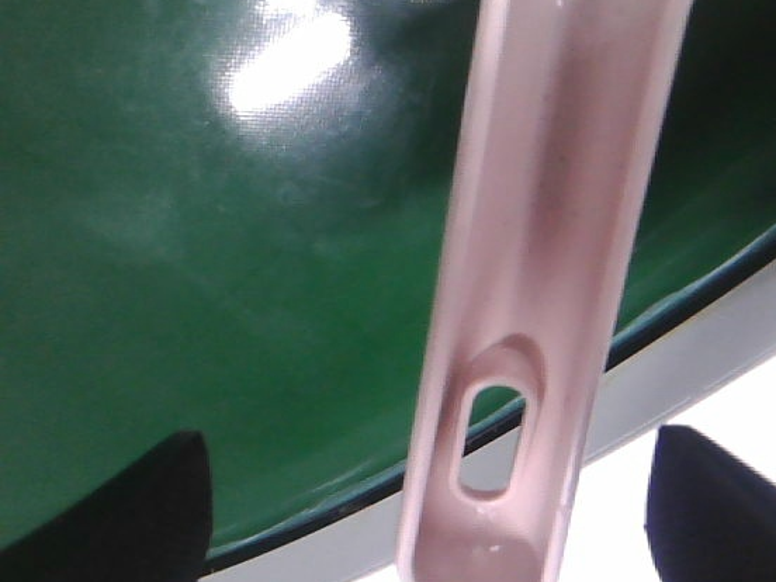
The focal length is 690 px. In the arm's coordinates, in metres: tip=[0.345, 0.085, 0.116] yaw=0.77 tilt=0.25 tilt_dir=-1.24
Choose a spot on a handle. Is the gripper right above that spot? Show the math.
Handle: pixel (570, 79)
Going straight down, the gripper lands at: (433, 464)
Error right in the picture ≈ 0.017 m
Error up in the picture ≈ 0.063 m
Picture right, in the arm's axes = (cos(yaw), sin(yaw)) = (cos(0.77), sin(0.77)) = (0.718, 0.696)
Picture up, in the arm's axes = (-sin(yaw), cos(yaw)) = (-0.696, 0.718)
Move = error right × picture right + error up × picture up = 0.017 × (0.718, 0.696) + 0.063 × (-0.696, 0.718) = (-0.032, 0.057) m
Target = tip + move = (0.345, 0.085) + (-0.032, 0.057) = (0.313, 0.142) m
Length of the move = √((-0.032)² + 0.057²) = 0.065 m
Lined up (within 0.02 m)? 0.065 ≥ 0.02, so no
